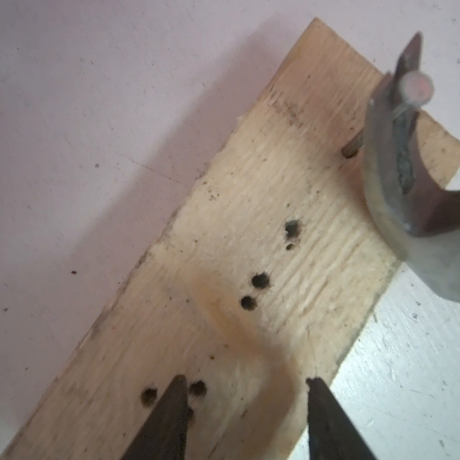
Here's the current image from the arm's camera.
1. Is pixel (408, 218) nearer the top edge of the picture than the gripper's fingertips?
Yes.
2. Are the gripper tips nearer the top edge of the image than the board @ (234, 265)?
No.
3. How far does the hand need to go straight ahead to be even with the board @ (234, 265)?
Estimated 2.1 cm.
